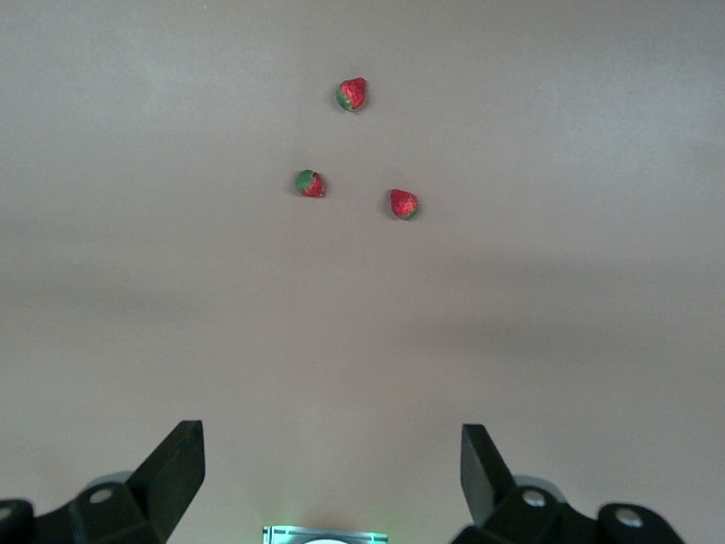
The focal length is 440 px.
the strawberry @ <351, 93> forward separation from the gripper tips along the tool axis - 35 centimeters
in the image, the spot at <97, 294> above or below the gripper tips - above
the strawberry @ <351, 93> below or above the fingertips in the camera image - above
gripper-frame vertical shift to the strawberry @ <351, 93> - up: 22 centimeters
